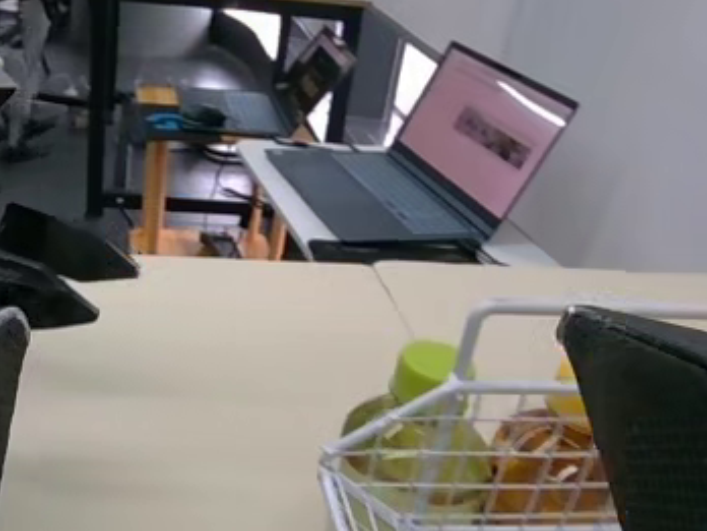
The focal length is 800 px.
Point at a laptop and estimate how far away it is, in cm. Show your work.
Location: (482, 131)
Opposite edges: (327, 225), (555, 92)
Apparent size = √((555 - 327)² + (225 - 92)²) = 264 px
Physical size ≈ 36.6 cm
Depth = focal length · physical size / apparent size = 800 · 36.6 / 264 = 110.9 cm
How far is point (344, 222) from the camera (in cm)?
109.2
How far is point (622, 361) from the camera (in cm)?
9.0
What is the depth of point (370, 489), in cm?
23.7
